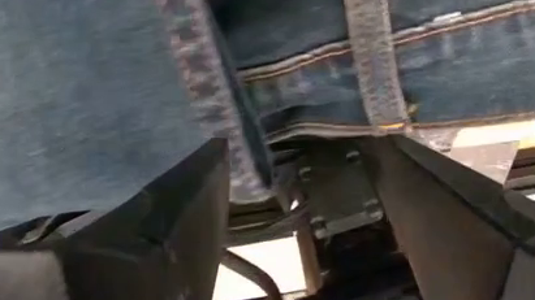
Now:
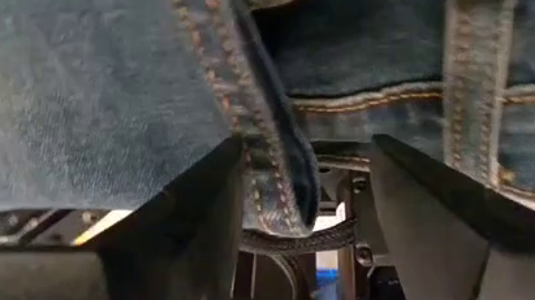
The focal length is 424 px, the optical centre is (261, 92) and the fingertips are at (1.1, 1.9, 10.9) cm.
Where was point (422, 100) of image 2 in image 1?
[339, 56]
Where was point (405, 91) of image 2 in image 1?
[325, 51]
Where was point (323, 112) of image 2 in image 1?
[266, 78]
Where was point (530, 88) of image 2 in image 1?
[408, 31]
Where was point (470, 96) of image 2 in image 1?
[370, 39]
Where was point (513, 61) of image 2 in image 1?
[393, 13]
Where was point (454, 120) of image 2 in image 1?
[363, 63]
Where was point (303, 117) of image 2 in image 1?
[252, 88]
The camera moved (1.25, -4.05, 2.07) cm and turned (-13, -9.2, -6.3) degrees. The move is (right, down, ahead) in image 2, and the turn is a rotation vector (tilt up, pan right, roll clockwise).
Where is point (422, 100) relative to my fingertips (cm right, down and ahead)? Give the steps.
Match in image 1: (339, 56)
Lens distortion: small
Without the rotation = (339, 56) rotated by (13, 9.2, 6.3) degrees = (427, -35)
Shift in y = -35 - 100 = -135 px
Pixels from centre = -35 - 92 = -127 px
Depth = (focal length · move down - pixels from centre · move ahead) / shift = (424 · (-4.05) - (-127) · 2.07) / (-135) = (-1717.2 - (-262.89)) / (-135) = -1454.31 / (-135) = 10.8 cm
Right of the camera = (x - centre x) · depth / focal length = (422 - 261) · 10.8 / 424 = 4.1 cm
Down from the camera = (y - centre y) · depth / focal length = (100 - 92) · 10.8 / 424 = 0.2 cm
From the fingertips = (right, down, depth) - fingertips = (4.1, 0.2, 10.8) - (1.1, 1.9, 10.9) = (3.0, -1.7, -0.1) cm
If I closed now, would that point be between the fingertips? maybe
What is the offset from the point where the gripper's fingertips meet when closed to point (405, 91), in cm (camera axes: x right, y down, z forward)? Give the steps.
Match in image 1: (325, 51)
Lens distortion: small
Without the rotation = (325, 51) rotated by (13, 9.2, 6.3) degrees = (412, -42)
Shift in y = -42 - 91 = -133 px
Pixels from centre = -42 - 92 = -134 px
Depth = (focal length · move down - pixels from centre · move ahead) / shift = (424 · (-4.05) - (-134) · 2.07) / (-133) = (-1717.2 - (-277.38)) / (-133) = -1439.82 / (-133) = 10.8 cm
Right of the camera = (x - centre x) · depth / focal length = (405 - 261) · 10.8 / 424 = 3.7 cm
Down from the camera = (y - centre y) · depth / focal length = (91 - 92) · 10.8 / 424 = 0.0 cm
From the fingertips = (right, down, depth) - fingertips = (3.7, 0.0, 10.8) - (1.1, 1.9, 10.9) = (2.6, -1.9, -0.1) cm
If I closed now, would that point be between the fingertips? maybe
